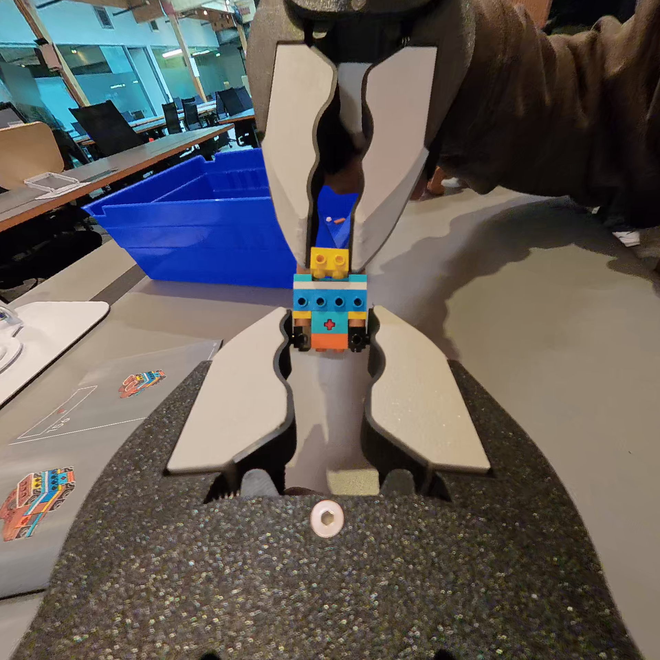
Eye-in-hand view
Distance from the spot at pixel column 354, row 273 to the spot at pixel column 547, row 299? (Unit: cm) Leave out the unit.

21

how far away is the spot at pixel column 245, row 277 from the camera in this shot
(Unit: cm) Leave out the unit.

32

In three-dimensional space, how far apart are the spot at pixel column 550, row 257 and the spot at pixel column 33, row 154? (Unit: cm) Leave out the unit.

216

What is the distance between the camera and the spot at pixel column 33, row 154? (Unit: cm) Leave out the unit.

137

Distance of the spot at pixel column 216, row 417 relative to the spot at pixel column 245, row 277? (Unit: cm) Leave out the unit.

27

